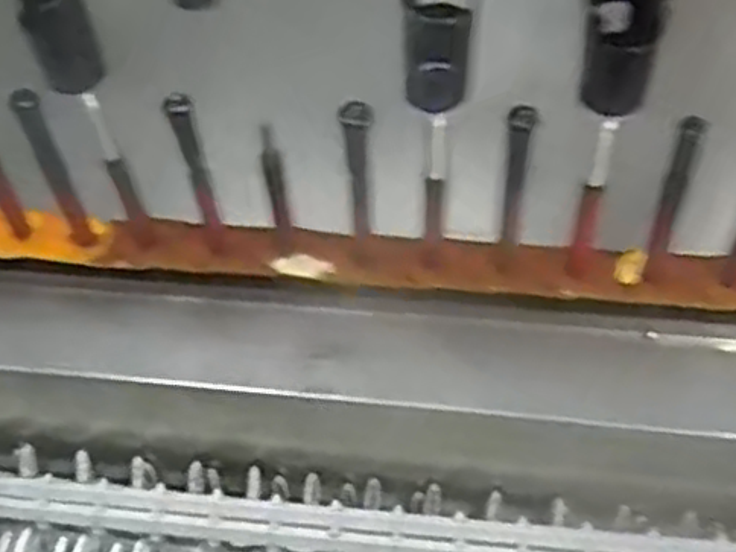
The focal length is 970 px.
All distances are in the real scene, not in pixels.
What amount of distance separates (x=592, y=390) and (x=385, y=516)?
7.11 inches

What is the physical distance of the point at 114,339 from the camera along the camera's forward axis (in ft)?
2.497

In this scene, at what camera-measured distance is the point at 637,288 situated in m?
0.684

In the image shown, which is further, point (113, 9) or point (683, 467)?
point (113, 9)

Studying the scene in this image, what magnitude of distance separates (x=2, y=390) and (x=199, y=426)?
167 millimetres

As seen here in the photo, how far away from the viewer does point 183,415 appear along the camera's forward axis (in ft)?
2.513

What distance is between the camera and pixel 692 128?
0.578 m

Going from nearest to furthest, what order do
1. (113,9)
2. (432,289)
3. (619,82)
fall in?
1. (619,82)
2. (432,289)
3. (113,9)

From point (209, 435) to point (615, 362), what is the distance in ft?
1.044

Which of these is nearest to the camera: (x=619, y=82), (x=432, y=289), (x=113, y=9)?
(x=619, y=82)

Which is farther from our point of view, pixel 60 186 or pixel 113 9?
pixel 113 9

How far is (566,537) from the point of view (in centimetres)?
70.3

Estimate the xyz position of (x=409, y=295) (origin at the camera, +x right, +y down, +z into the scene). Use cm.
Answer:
(3.1, 1.5, 71.6)

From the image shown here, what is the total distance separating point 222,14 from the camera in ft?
4.133

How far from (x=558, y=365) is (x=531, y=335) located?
0.031 m

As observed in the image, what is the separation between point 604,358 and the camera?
712mm

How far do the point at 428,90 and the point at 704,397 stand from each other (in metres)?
0.312

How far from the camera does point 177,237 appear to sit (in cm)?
73.6

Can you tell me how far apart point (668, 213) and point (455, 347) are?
0.181m

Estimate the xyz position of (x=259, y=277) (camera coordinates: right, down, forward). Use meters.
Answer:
(-0.083, 0.001, 0.730)

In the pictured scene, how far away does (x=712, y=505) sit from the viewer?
70.3cm

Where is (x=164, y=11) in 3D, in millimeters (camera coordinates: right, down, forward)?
(-269, -349, 1289)

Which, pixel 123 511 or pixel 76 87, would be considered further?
pixel 123 511
